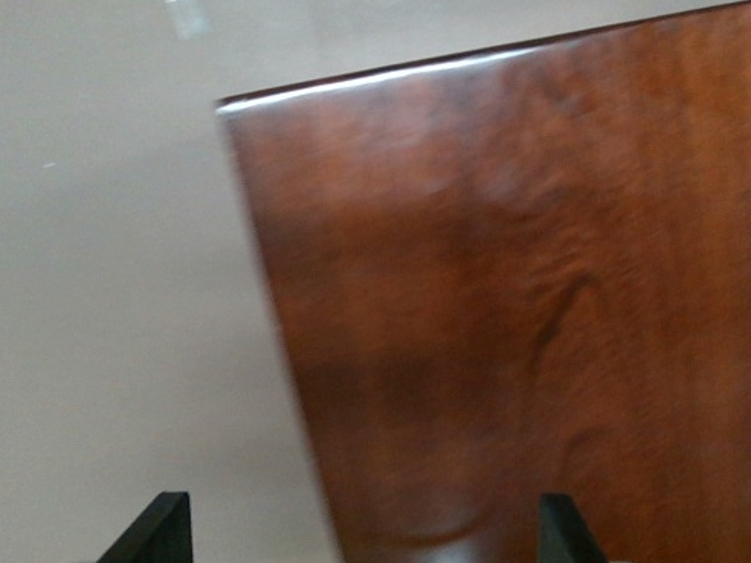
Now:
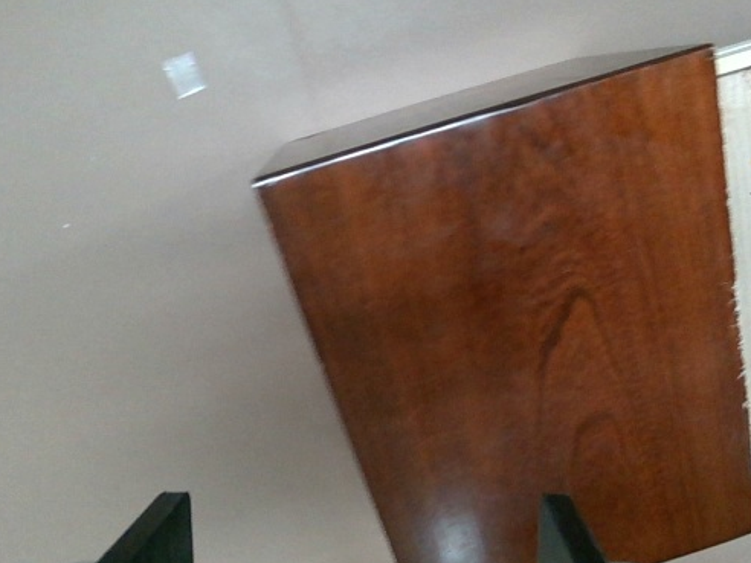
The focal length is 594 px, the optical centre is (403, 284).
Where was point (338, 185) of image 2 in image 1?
[314, 116]
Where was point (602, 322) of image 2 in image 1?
[609, 319]
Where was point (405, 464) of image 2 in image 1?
[363, 457]
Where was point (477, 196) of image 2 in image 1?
[475, 148]
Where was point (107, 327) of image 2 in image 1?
[81, 279]
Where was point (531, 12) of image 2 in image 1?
out of view
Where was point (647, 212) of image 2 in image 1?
[676, 193]
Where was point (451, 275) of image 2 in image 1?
[436, 239]
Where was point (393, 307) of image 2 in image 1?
[365, 269]
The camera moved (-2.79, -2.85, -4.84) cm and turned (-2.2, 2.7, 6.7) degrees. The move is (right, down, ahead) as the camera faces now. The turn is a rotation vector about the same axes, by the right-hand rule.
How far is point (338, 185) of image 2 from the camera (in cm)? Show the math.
Match in image 1: (314, 116)
Lens distortion: small
Without the rotation = (314, 116) rotated by (2.2, -2.7, -6.7) degrees = (263, 103)
Disparity in y = 103 - 185 = -82 px
Pixels from centre = 103 - 284 = -181 px
Depth = (focal length × move down - pixels from centre × move ahead) / disparity = (594 × (-2.85) - (-181) × (-4.84)) / (-82) = (-1692.9 - 876.04) / (-82) = -2568.94 / (-82) = 31.3 cm
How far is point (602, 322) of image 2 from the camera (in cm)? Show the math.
Match in image 1: (609, 319)
Lens distortion: small
Without the rotation = (609, 319) rotated by (2.2, -2.7, -6.7) degrees = (579, 274)
Disparity in y = 274 - 322 = -48 px
Pixels from centre = 274 - 284 = -10 px
Depth = (focal length × move down - pixels from centre × move ahead) / disparity = (594 × (-2.85) - (-10) × (-4.84)) / (-48) = (-1692.9 - 48.4) / (-48) = -1741.3 / (-48) = 36.3 cm
